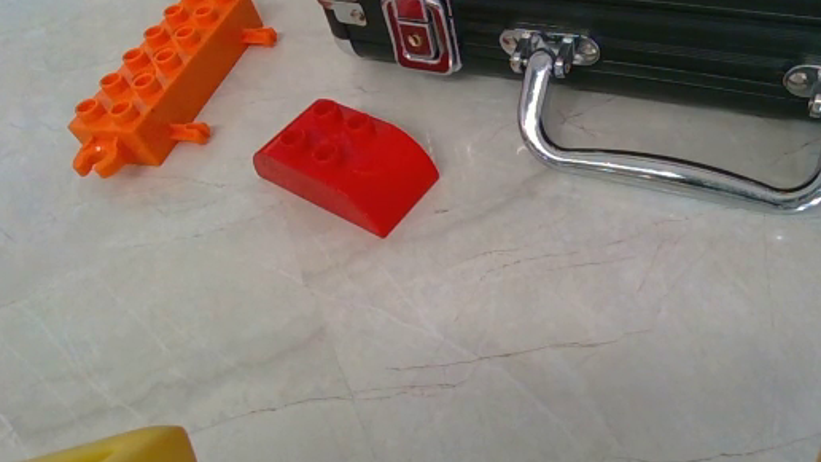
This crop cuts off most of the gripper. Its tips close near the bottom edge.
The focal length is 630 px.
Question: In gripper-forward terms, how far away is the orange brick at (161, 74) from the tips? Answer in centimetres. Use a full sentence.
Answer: Along the gripper's pointing direction, the orange brick at (161, 74) lies ahead of the fingertips by 18.5 centimetres.

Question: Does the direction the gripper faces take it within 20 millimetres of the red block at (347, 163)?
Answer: no

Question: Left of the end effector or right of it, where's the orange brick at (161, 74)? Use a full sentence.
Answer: The orange brick at (161, 74) lies to the gripper's left.

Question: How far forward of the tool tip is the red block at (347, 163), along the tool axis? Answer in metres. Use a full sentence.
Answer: Looking down the gripper's axis, the fingertips are behind the red block at (347, 163) by 0.130 metres.

